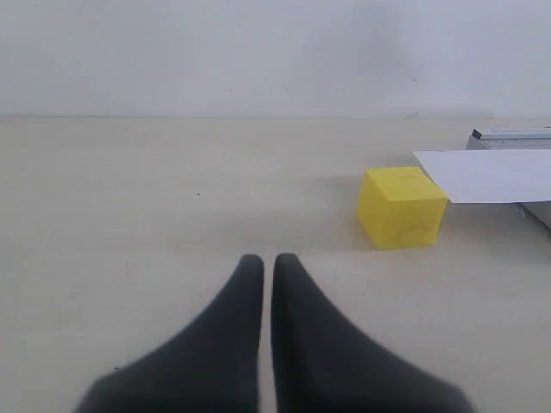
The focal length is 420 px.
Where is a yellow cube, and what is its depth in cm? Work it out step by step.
Pixel: (402, 207)
Edges: (355, 209), (446, 205)
Size in pixels = √((446 − 355)² + (209 − 205)²) = 91 px
Physical size ≈ 8.9 cm
Distance from the camera = focal length × physical size ÷ size in pixels = 420 × 8.9 ÷ 91 = 41.1 cm
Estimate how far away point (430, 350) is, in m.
0.308
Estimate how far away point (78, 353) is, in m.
0.294
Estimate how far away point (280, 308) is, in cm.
9.8
